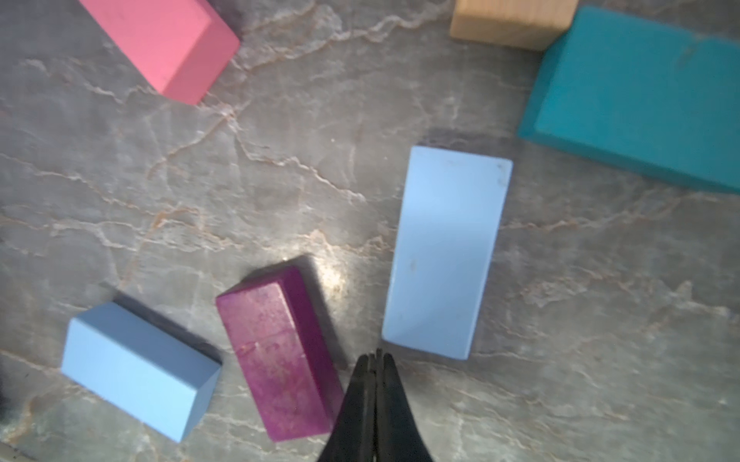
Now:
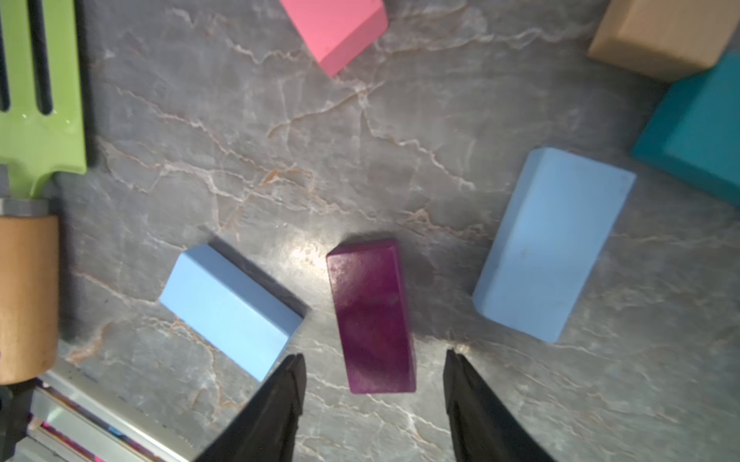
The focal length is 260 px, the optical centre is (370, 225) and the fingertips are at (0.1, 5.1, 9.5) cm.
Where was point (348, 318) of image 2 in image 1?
[250, 363]
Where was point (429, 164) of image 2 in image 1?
[313, 180]
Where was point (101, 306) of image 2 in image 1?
[23, 381]
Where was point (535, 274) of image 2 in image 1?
[430, 286]
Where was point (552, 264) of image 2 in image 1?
[445, 273]
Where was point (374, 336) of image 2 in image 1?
[280, 378]
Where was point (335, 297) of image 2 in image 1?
[233, 342]
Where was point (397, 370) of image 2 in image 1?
[311, 411]
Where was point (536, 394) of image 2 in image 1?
[474, 410]
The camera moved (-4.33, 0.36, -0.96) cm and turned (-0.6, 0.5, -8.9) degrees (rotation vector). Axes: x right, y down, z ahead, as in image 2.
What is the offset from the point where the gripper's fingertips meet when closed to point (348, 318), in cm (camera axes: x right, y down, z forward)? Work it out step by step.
Same point in image 1: (250, 363)
Lens distortion: small
With the camera's turn undone = (250, 363) rotated by (0.6, -0.5, 8.9) degrees = (228, 340)
Parallax in x = 228 - 348 = -120 px
Pixels from centre = 228 - 370 = -142 px
Depth = (focal length * move right - pixels from centre * move ahead) / parallax = (260 * (-4.33) - (-142) * (-0.96)) / (-120) = (-1125.8 - 136.32) / (-120) = -1262.12 / (-120) = 10.5 cm
Right of the camera: about -0.9 cm
Down from the camera: about 3.5 cm
Offset = (right, down, depth) - fingertips = (-0.9, 3.5, 10.5) - (0.1, 5.1, 9.5) = (-1.0, -1.6, 1.0) cm
Is that point where the fingertips would close? no
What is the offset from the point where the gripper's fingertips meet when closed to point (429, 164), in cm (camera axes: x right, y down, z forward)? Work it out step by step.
Same point in image 1: (313, 180)
Lens distortion: small
With the camera's turn undone = (313, 180) rotated by (0.6, -0.5, 8.9) degrees = (318, 169)
Parallax in x = 318 - 429 = -111 px
Pixels from centre = 318 - 370 = -52 px
Depth = (focal length * move right - pixels from centre * move ahead) / parallax = (260 * (-4.33) - (-52) * (-0.96)) / (-111) = (-1125.8 - 49.92) / (-111) = -1175.72 / (-111) = 10.6 cm
Right of the camera: about 2.4 cm
Down from the camera: about -2.3 cm
Offset = (right, down, depth) - fingertips = (2.4, -2.3, 10.6) - (0.1, 5.1, 9.5) = (2.3, -7.4, 1.1) cm
Is that point where the fingertips would close? no
